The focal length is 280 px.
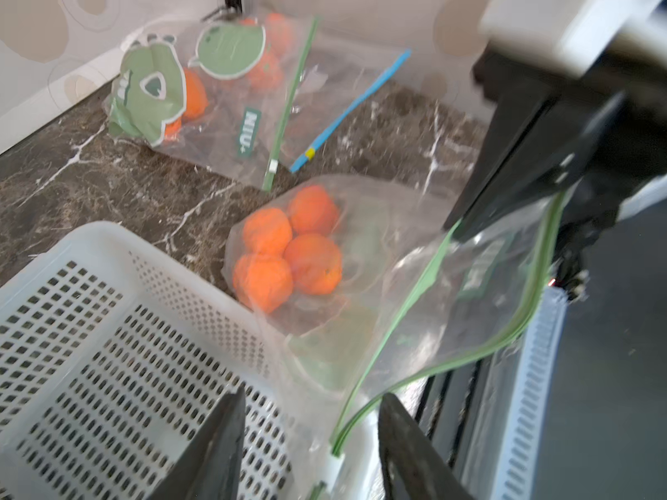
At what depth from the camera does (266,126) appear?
39.2cm

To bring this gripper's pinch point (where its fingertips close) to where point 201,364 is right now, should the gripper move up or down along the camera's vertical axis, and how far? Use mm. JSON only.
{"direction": "down", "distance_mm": 76}

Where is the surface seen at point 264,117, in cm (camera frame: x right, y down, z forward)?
(-10.0, -17.8, 39.3)

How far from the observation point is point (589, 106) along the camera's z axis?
0.468 ft

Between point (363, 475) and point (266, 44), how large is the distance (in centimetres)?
49.7

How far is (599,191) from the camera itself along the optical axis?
18.1 cm

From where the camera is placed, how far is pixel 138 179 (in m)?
0.415

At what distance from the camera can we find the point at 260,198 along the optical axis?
43.2 centimetres

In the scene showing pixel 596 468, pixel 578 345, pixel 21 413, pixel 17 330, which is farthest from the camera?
pixel 578 345

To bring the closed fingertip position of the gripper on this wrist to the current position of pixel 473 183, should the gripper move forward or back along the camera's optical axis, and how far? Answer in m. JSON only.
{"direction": "forward", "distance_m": 0.076}

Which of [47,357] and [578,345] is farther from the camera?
[578,345]

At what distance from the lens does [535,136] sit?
0.502 feet

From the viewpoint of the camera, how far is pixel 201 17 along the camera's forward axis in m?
0.651

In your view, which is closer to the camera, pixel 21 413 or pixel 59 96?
pixel 21 413

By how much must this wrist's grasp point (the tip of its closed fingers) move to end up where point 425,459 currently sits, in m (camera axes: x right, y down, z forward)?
(0.030, -0.004, -0.027)

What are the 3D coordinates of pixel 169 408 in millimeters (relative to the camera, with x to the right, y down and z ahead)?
(-181, 162, 291)

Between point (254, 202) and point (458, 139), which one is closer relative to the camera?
point (254, 202)

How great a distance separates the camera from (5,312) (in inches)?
8.85

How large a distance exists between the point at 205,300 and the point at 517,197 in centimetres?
25.2

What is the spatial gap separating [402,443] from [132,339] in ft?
1.172

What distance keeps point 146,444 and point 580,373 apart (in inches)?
20.45

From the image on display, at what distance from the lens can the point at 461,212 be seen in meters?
0.176

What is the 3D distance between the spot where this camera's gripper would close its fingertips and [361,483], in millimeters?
165

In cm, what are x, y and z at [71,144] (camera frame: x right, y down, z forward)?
(-43.5, -16.4, 42.4)

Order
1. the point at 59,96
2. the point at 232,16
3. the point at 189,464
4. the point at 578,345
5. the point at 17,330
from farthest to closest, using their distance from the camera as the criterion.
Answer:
the point at 232,16, the point at 59,96, the point at 578,345, the point at 17,330, the point at 189,464

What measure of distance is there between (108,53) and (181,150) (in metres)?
0.309

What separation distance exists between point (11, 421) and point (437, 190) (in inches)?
23.87
